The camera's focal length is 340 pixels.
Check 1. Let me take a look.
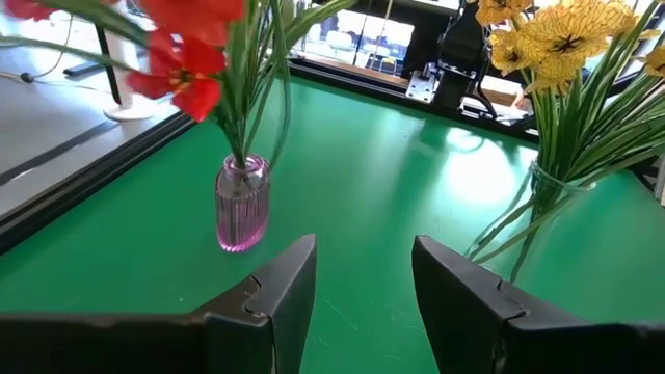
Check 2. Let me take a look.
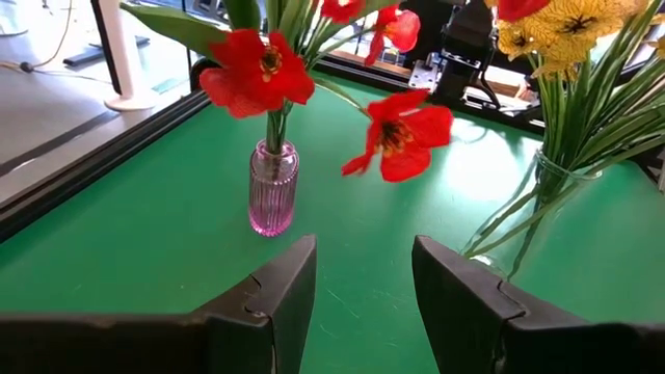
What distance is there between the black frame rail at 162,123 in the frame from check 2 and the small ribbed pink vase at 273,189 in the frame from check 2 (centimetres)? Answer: 22.6 cm
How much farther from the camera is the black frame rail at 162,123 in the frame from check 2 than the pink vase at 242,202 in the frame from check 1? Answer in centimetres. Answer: 13.5 cm
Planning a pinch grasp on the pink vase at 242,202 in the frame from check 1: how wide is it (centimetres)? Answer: 4.6 cm
